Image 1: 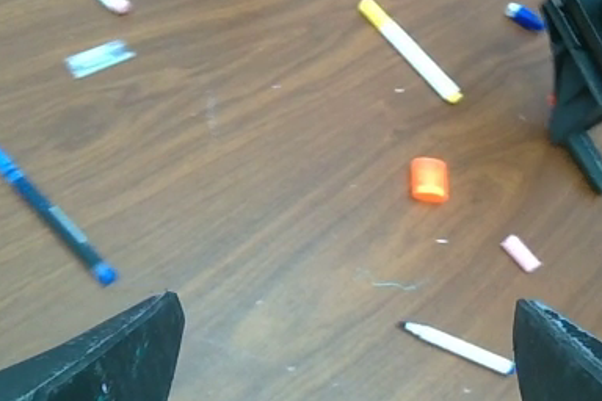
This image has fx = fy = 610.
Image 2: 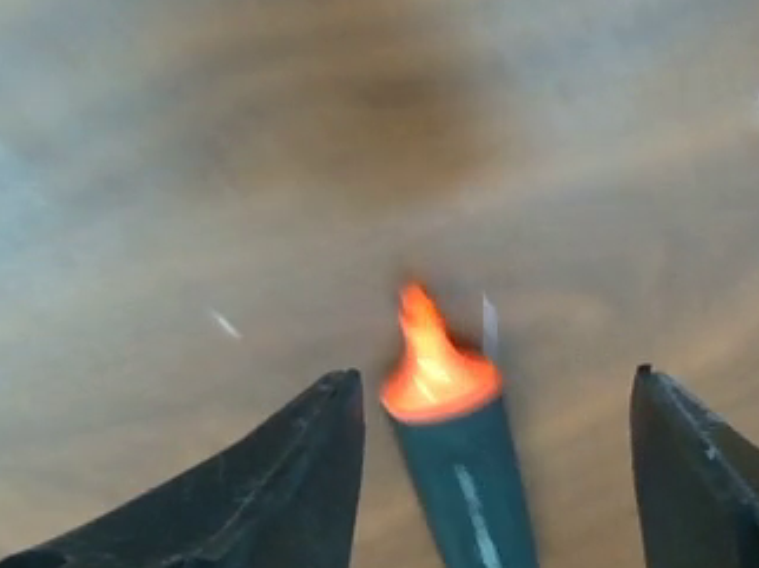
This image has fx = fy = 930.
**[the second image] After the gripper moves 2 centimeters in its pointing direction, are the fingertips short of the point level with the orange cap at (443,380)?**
Yes.

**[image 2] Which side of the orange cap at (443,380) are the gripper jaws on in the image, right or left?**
Right.

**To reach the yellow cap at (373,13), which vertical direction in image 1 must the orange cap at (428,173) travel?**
Up.

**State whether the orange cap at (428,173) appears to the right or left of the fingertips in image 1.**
Right.

